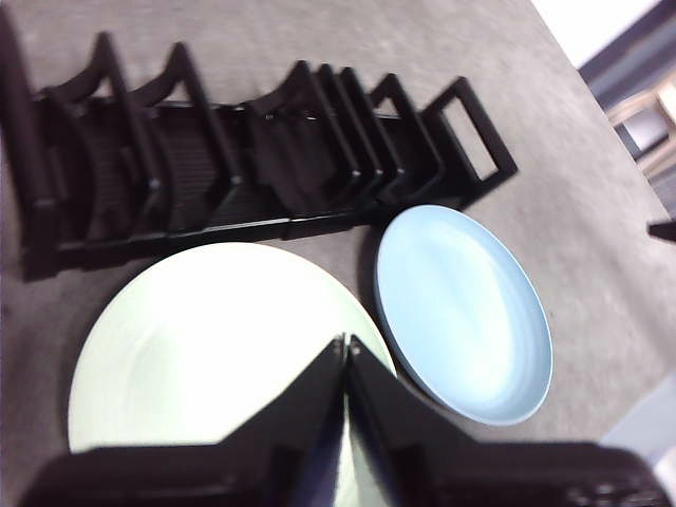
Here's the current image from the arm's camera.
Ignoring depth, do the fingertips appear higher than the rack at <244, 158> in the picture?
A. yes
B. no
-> B
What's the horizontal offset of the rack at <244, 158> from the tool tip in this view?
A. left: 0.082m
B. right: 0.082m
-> A
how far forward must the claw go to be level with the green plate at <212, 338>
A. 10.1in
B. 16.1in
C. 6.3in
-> C
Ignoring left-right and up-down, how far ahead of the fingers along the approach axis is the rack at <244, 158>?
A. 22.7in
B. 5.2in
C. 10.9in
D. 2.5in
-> C
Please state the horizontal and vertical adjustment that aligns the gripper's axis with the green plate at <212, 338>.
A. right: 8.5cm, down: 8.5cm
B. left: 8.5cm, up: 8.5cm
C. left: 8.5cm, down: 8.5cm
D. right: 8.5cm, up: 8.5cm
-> C
